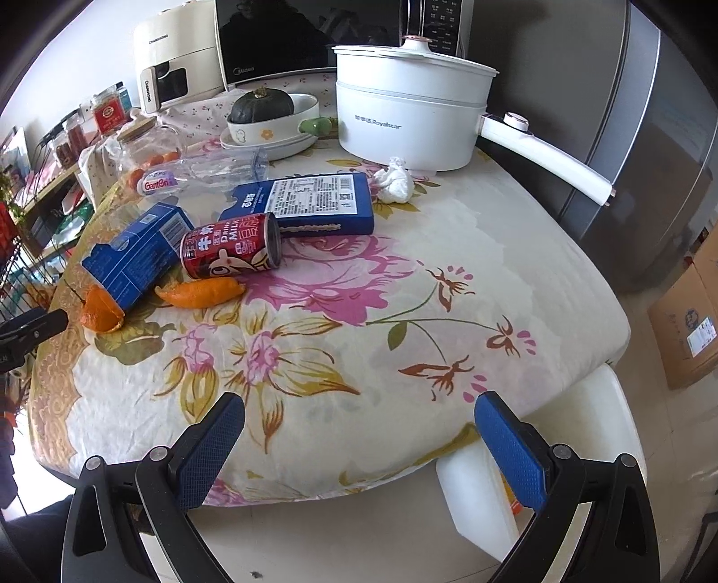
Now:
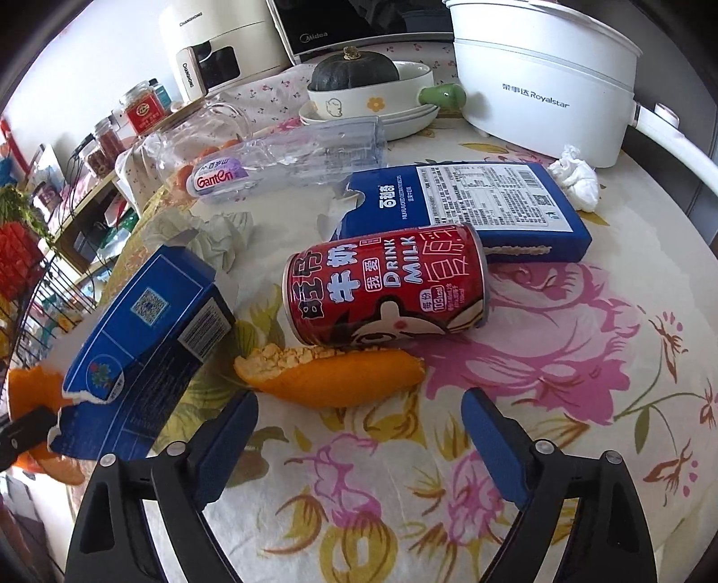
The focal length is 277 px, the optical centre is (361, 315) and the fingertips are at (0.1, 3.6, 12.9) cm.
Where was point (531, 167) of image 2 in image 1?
[354, 176]
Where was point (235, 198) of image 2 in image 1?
[170, 198]
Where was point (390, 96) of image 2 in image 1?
[277, 128]
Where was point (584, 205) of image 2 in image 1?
[395, 198]
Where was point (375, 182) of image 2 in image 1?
[247, 191]
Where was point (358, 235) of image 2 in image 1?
[220, 220]
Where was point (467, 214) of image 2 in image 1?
[286, 208]
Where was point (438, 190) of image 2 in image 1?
[278, 195]
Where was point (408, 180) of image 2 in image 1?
[265, 190]
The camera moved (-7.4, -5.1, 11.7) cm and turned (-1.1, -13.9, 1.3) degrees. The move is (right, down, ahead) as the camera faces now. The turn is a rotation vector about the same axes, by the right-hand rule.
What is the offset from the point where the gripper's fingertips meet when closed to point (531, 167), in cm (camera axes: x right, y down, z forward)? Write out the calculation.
Match in image 1: (354, 176)
Lens distortion: too large to triangulate
Depth ≈ 16.2 cm
Right of the camera ≈ 13.2 cm
Down from the camera ≈ -11.5 cm
From the fingertips = (right, down, depth) - fingertips = (13.2, -11.5, 16.2) - (0.1, 3.6, 12.9) = (13.1, -15.1, 3.3) cm
If I closed now, would that point be between the fingertips? no
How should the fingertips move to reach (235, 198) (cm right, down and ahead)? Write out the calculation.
Match in image 1: (170, 198)
Lens distortion: too large to triangulate
Depth ≈ 25.8 cm
Right of the camera ≈ -13.6 cm
Down from the camera ≈ -12.7 cm
From the fingertips = (right, down, depth) - fingertips = (-13.6, -12.7, 25.8) - (0.1, 3.6, 12.9) = (-13.7, -16.3, 12.9) cm
If I closed now, would that point be between the fingertips? no
